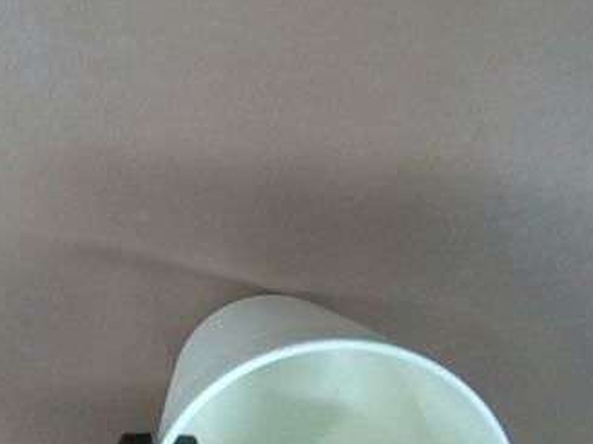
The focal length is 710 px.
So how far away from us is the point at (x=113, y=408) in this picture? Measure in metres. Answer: That's 0.218 metres.
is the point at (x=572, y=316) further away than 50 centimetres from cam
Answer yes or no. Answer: No.
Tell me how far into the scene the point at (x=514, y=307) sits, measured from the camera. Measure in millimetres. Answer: It's about 235 millimetres away.
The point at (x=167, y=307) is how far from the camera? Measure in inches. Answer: 8.5 inches or so.
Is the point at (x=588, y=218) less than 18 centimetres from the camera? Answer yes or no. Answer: No.
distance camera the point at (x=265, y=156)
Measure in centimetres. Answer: Close to 21.5 centimetres.
